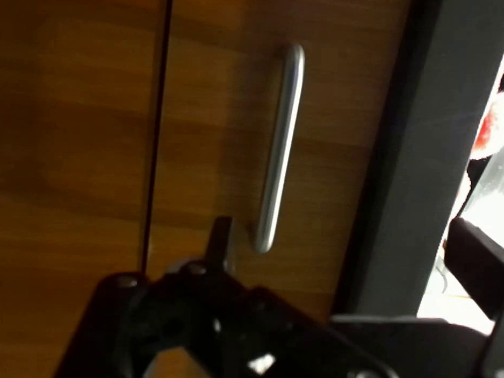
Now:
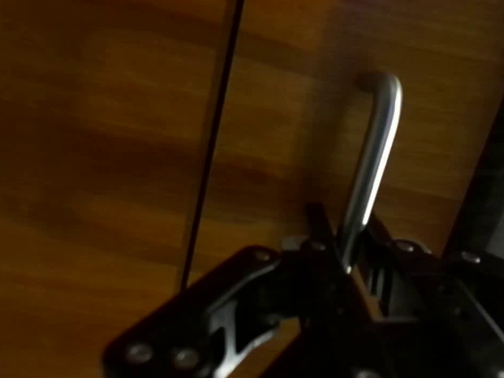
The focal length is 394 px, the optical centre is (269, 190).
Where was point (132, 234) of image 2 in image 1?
[97, 196]
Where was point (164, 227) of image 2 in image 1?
[124, 188]
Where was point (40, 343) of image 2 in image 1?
[26, 299]
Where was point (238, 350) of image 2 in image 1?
on the gripper
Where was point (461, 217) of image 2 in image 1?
[372, 161]
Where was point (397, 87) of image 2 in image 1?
[300, 54]
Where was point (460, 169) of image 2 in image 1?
[367, 121]
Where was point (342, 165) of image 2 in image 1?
[270, 125]
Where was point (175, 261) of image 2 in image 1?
[137, 217]
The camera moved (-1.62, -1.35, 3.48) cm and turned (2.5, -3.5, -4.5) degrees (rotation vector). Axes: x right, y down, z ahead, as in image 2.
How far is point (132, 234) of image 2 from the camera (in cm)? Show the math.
Match in image 1: (97, 196)
Lens distortion: small
With the camera's turn undone = (97, 196) rotated by (-2.5, 3.5, 4.5) degrees = (124, 201)
Disparity in y = 201 − 234 = -33 px
Pixels from centre = 201 − 190 = 11 px
Depth = (focal length × move down − pixels from centre × move ahead) / disparity = (394 × (-1.35) − 11 × 3.48) / (-33) = (-531.9 − 38.28) / (-33) = -570.18 / (-33) = 17.3 cm
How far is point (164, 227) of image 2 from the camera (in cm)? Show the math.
Match in image 1: (124, 188)
Lens distortion: small
With the camera's turn undone = (124, 188) rotated by (-2.5, 3.5, 4.5) degrees = (151, 195)
Disparity in y = 195 − 227 = -32 px
Pixels from centre = 195 − 190 = 5 px
Depth = (focal length × move down − pixels from centre × move ahead) / disparity = (394 × (-1.35) − 5 × 3.48) / (-32) = (-531.9 − 17.4) / (-32) = -549.3 / (-32) = 17.2 cm
